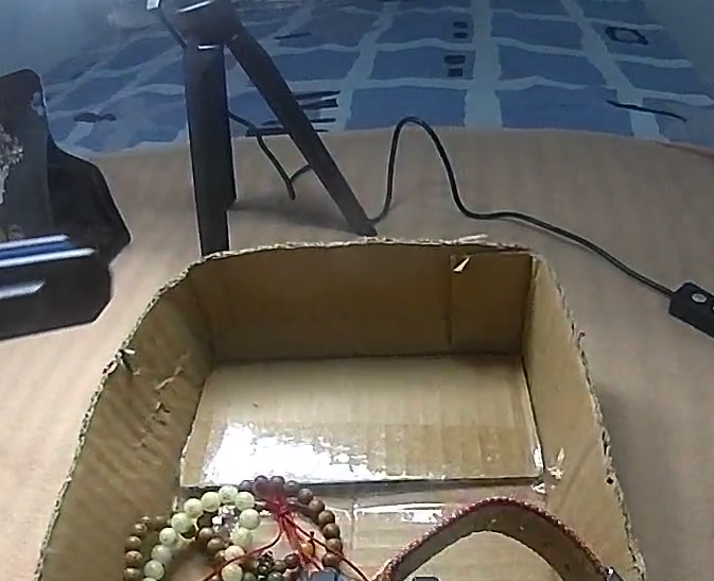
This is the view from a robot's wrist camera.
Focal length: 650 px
Operator: quick check: the spot at column 712, row 382 or the spot at column 120, row 32 closer to cam?
A) the spot at column 712, row 382
B) the spot at column 120, row 32
Robot: A
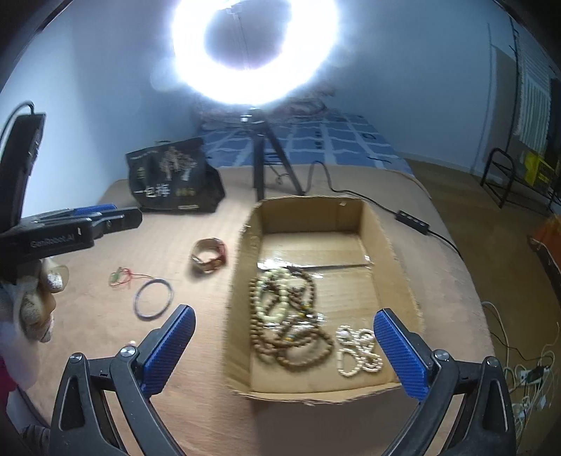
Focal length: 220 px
Operator: quick check: the spot at column 227, row 96 or the spot at column 114, row 335 closer to cam?
A) the spot at column 227, row 96
B) the spot at column 114, row 335
Robot: B
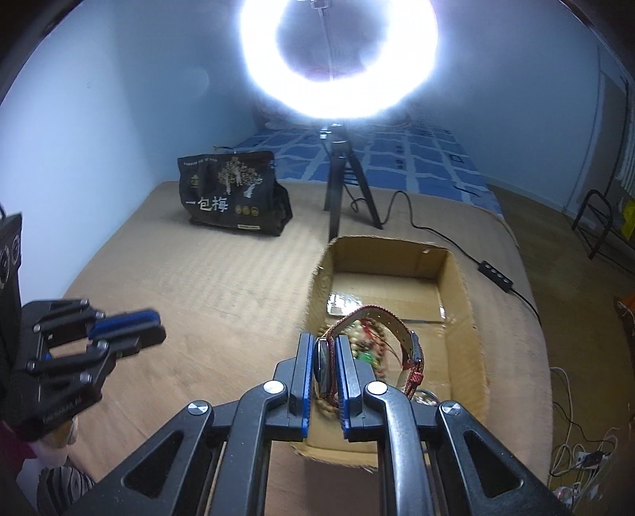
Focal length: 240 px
Operator: quick check: the spot at column 195, row 141 or the spot at column 448, row 331 closer to cam?
A) the spot at column 195, row 141
B) the spot at column 448, row 331
Robot: B
